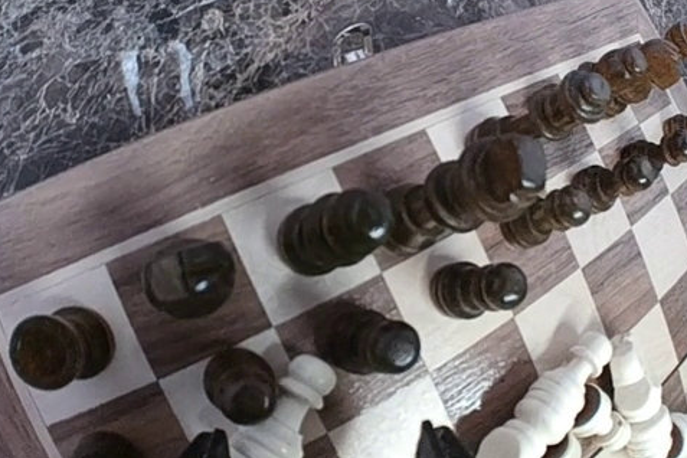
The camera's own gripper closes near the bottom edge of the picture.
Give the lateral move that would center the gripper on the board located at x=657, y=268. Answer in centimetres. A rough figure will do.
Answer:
Maybe 12 cm right.
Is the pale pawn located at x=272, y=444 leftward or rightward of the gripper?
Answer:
My answer: left.
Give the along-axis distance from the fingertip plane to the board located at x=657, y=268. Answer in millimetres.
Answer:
61 mm forward.
